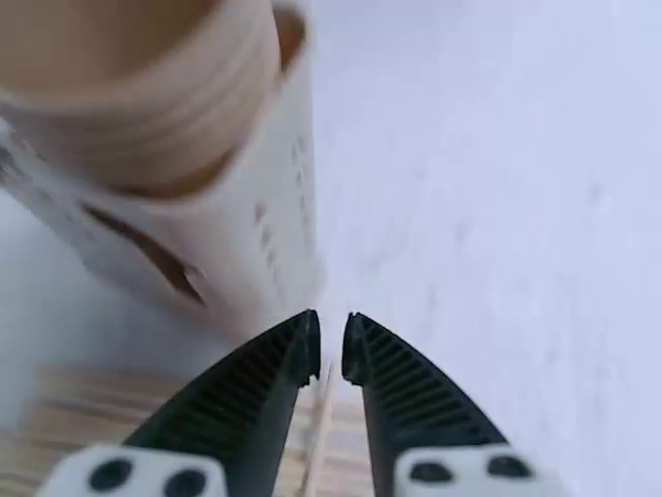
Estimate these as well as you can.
1. Is the camera more than 11 cm away from the surface at (16, 479)? Answer yes or no.
yes
2. What is the distance between the surface at (368, 262) and the chopstick at (320, 430), measured point to point? Tell me briefly.
My estimate is 10.6 cm.
3. Estimate the true distance between the surface at (533, 263) and the surface at (16, 479). Tell me briefly.
Close to 32.9 cm.
4. Which is at a greater distance from the camera, the chopstick at (320, 430) or the surface at (368, 262)? Tell me briefly.
Farther: the surface at (368, 262)
5. what is distance between the surface at (409, 326) and the surface at (624, 473)
Tell me briefly.
Approximately 13.7 cm.
6. Let me check the distance from the surface at (223, 373) to the surface at (450, 408). Tell me briefly.
My estimate is 4.7 cm.
7. Is the surface at (409, 326) further away from the camera than the surface at (223, 373)? Answer yes or no.
yes
8. Where along the depth axis is the surface at (450, 408), counting from the camera? Tell me briefly.
The surface at (450, 408) sits about 9.0 cm away.
